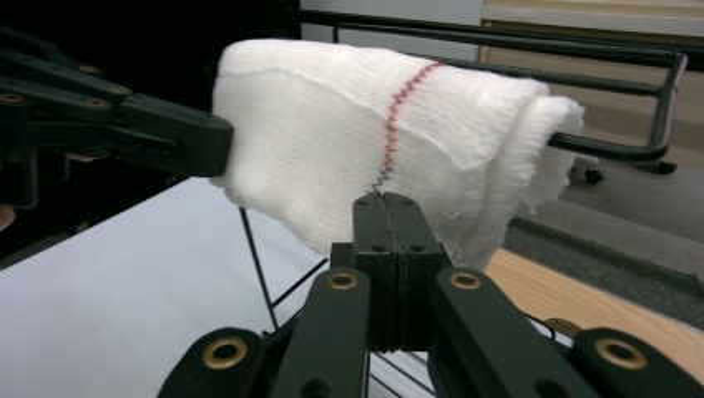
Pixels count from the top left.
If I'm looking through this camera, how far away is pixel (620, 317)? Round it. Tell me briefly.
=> The distance between the lens and pixel (620, 317) is 36 centimetres.
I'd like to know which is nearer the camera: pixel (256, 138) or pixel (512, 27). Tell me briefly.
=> Of the two, pixel (256, 138) and pixel (512, 27), the one nearest the camera is pixel (256, 138).
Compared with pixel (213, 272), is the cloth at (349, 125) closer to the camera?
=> Yes.
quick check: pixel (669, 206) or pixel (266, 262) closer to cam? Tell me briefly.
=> Of the two, pixel (669, 206) and pixel (266, 262), the one nearest the camera is pixel (266, 262).
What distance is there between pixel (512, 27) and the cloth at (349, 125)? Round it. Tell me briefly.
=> The straight-line distance between pixel (512, 27) and the cloth at (349, 125) is 123 centimetres.
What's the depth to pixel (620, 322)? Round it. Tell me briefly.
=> From the lens, pixel (620, 322) is about 36 centimetres away.
